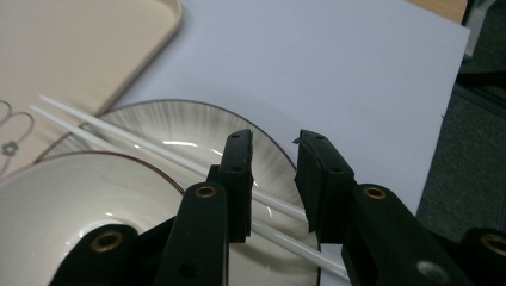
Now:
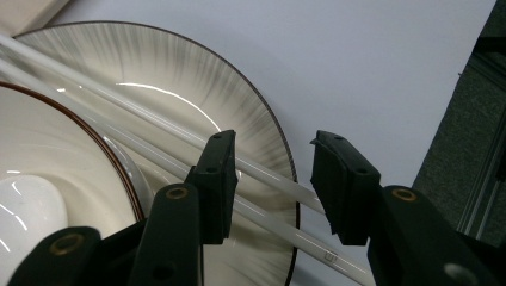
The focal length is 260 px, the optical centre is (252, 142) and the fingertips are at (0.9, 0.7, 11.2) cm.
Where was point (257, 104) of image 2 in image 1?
[277, 154]
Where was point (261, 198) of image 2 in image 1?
[288, 229]
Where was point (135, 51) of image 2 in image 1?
[180, 120]
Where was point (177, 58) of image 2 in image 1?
[212, 123]
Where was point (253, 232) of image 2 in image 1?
[284, 260]
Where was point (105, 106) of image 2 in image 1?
[154, 159]
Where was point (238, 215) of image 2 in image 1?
[270, 242]
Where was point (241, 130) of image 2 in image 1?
[266, 175]
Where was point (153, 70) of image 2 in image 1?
[193, 132]
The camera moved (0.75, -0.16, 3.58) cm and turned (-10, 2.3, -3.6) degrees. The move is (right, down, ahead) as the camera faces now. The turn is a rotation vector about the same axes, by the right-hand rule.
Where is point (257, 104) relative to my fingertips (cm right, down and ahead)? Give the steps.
Same point in image 1: (277, 154)
Lens distortion: small, but the point shifts too little to triangulate reliably
Estimated depth ~ 13.0 cm
Right of the camera = (x - centre x) * depth / focal length = (257 - 252) * 13.0 / 260 = 0.2 cm
Down from the camera = (y - centre y) * depth / focal length = (104 - 142) * 13.0 / 260 = -1.9 cm
From the fingertips = (right, down, depth) - fingertips = (0.2, -1.9, 13.0) - (0.9, 0.7, 11.2) = (-0.7, -2.6, 1.8) cm
Is that point where the fingertips would close? no
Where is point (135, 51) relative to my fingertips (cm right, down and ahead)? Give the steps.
Same point in image 1: (180, 120)
Lens distortion: small
Without the rotation = (180, 120) rotated by (10, -2.3, 3.6) degrees = (169, 67)
Disparity in x = 169 - 135 = 34 px
Pixels from centre = 169 - 252 = -83 px
Depth = (focal length * move right - pixels from centre * move ahead) / disparity = (260 * 0.75 - (-83) * 3.58) / 34 = (195 - (-297.14)) / 34 = 492.14 / 34 = 14.5 cm
Right of the camera = (x - centre x) * depth / focal length = (135 - 252) * 14.5 / 260 = -6.5 cm
Down from the camera = (y - centre y) * depth / focal length = (51 - 142) * 14.5 / 260 = -5.1 cm
From the fingertips = (right, down, depth) - fingertips = (-6.5, -5.1, 14.5) - (0.9, 0.7, 11.2) = (-7.4, -5.8, 3.3) cm
Is that point where the fingertips would close? no
